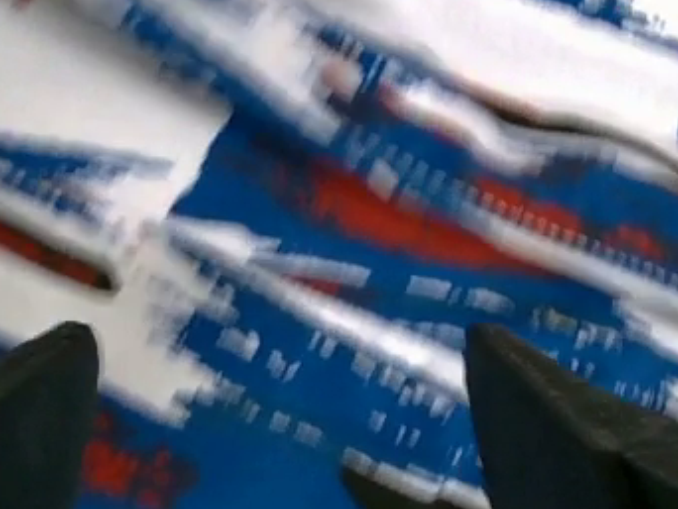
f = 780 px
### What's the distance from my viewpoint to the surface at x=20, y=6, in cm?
16.1 centimetres

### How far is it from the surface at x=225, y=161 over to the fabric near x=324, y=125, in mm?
26 millimetres

